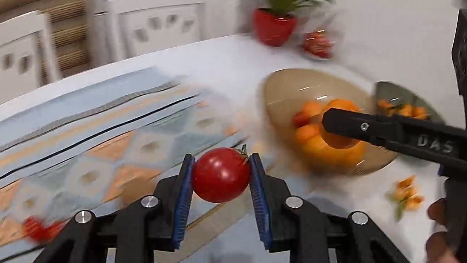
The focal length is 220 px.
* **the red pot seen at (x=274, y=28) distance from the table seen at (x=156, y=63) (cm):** 39.3
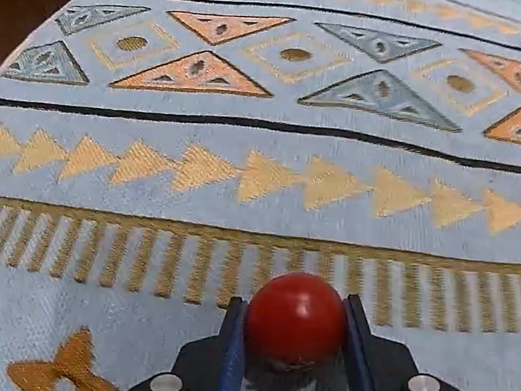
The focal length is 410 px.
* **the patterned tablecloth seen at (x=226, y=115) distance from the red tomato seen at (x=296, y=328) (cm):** 11.8
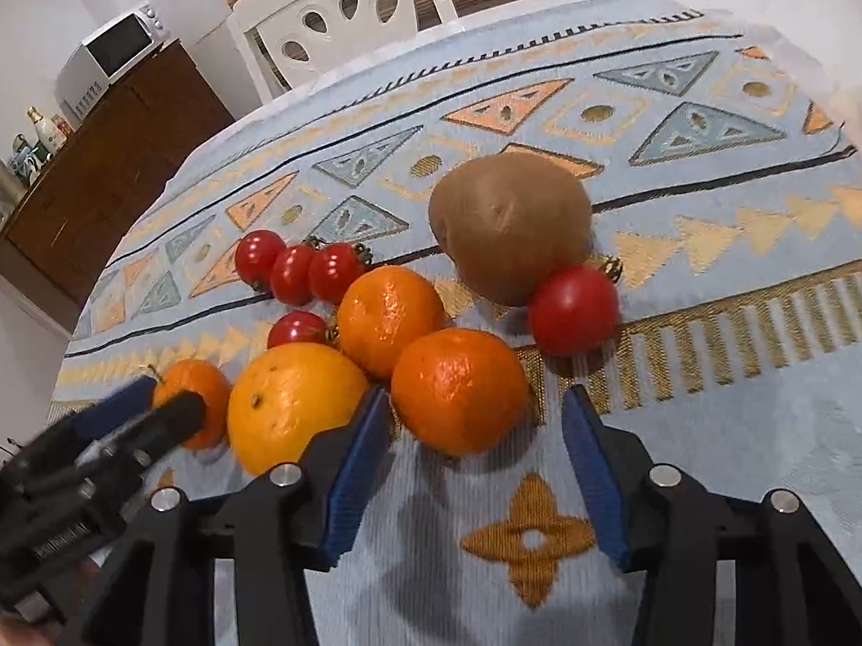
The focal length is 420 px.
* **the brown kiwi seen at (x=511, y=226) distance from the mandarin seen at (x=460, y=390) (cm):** 5.3
